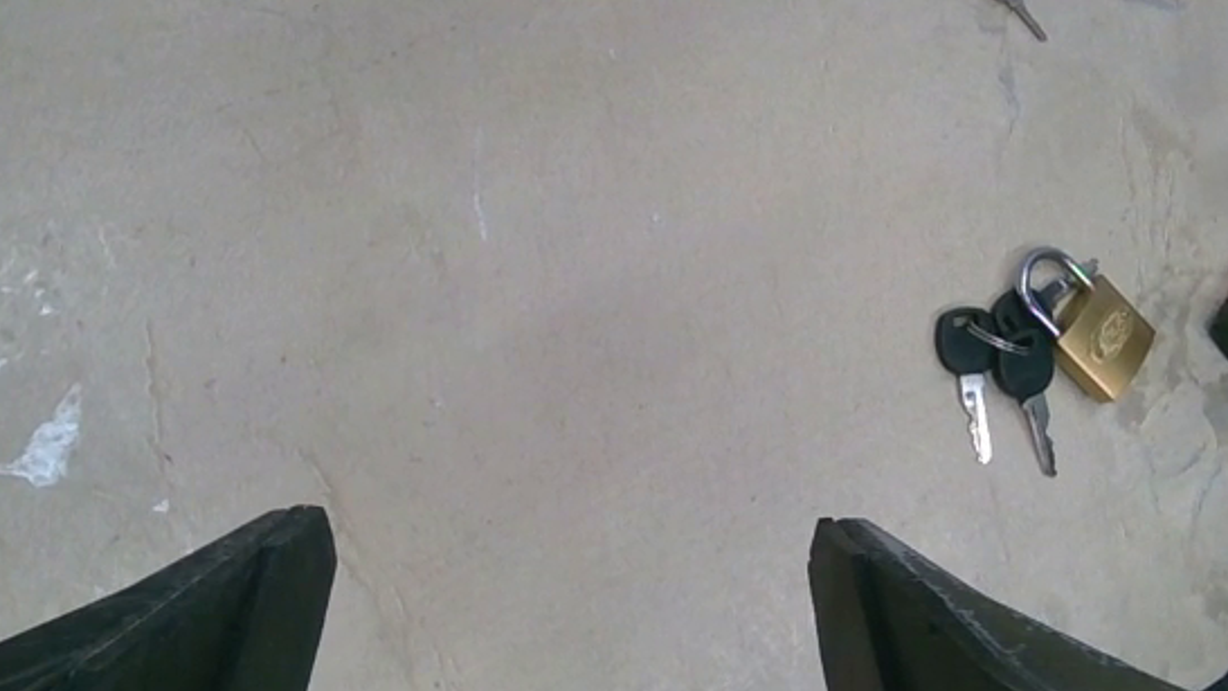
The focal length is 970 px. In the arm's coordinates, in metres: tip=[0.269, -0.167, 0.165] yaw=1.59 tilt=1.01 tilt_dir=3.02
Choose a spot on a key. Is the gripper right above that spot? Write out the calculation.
Key: at (1024, 372)
Going straight down, the gripper lands at: (479, 526)
Error right in the picture ≈ 0.188 m
Error up in the picture ≈ 0.053 m
Picture right, in the arm's axes = (cos(yaw), sin(yaw)) = (cos(1.59), sin(1.59)) = (-0.019, 1.000)
Picture up, in the arm's axes = (-sin(yaw), cos(yaw)) = (-1.000, -0.019)
Move = error right × picture right + error up × picture up = 0.188 × (-0.019, 1.000) + 0.053 × (-1.000, -0.019) = (-0.057, 0.187) m
Goal = tip + move = (0.269, -0.167) + (-0.057, 0.187) = (0.212, 0.020) m
Length of the move = √((-0.057)² + 0.187²) = 0.195 m
Lined up (within 0.02 m)? 0.195 ≥ 0.02, so no
